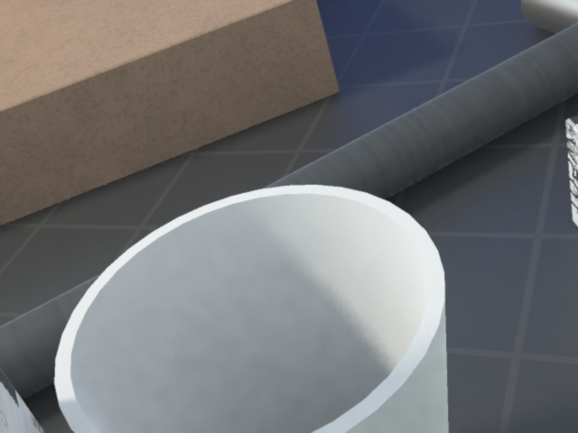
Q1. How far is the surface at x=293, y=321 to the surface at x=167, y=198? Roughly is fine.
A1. About 171 mm apart.

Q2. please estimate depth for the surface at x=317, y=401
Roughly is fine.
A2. Approximately 205 mm.

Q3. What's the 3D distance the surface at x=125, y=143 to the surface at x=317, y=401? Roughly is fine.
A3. Approximately 197 mm.

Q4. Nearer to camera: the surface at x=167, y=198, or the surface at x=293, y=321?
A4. The nearer one is the surface at x=293, y=321.

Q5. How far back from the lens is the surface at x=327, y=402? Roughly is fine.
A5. I'd estimate 205 mm.

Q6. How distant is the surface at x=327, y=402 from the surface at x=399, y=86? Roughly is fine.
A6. Just about 206 mm.

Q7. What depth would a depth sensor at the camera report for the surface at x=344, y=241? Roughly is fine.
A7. Roughly 175 mm from the viewpoint.

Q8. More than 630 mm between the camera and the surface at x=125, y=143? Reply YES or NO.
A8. NO.

